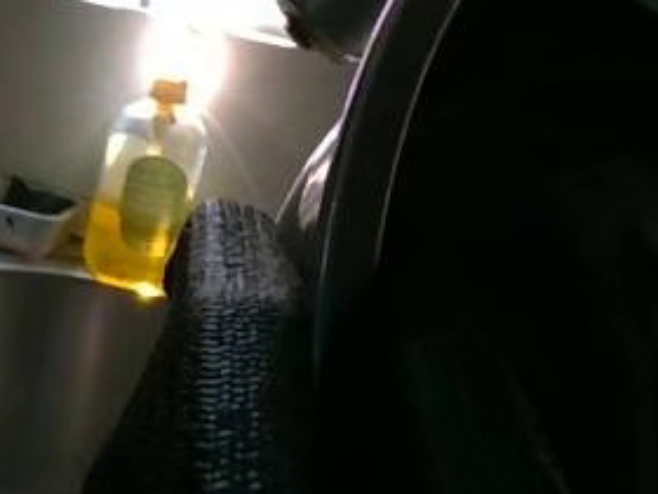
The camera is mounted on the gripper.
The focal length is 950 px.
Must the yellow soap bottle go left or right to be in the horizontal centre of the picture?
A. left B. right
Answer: B.
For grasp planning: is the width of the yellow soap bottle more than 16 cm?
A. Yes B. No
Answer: B.
